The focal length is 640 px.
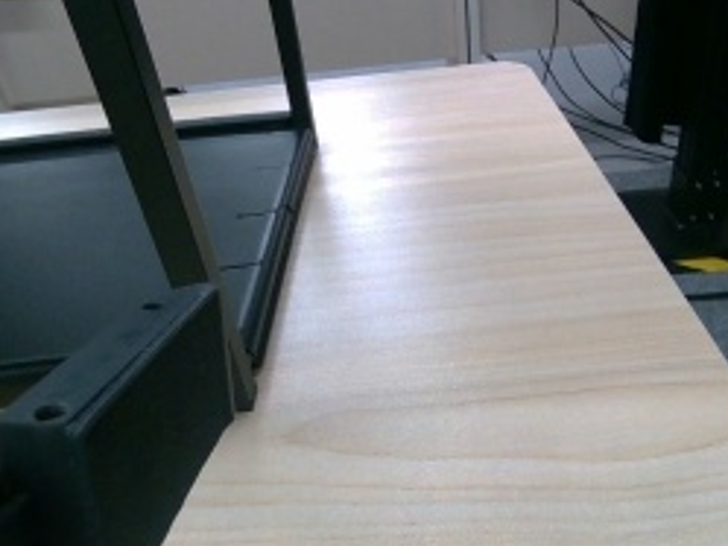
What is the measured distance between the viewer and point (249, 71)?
4.461ft

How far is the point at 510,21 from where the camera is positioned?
1318mm

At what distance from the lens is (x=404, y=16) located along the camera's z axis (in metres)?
1.296

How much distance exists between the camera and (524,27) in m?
1.322

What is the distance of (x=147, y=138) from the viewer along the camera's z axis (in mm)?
108

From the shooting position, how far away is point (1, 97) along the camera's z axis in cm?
136.1

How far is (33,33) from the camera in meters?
1.293

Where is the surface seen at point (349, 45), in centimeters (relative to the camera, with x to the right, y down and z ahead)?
(-2.7, -47.4, 133.2)

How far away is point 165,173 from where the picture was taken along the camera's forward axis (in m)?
0.111

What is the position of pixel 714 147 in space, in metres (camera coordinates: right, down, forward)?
(0.564, -0.202, 0.967)

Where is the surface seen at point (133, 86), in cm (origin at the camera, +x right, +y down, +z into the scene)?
(-3.6, -2.9, 10.3)

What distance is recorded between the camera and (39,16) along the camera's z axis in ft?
4.185
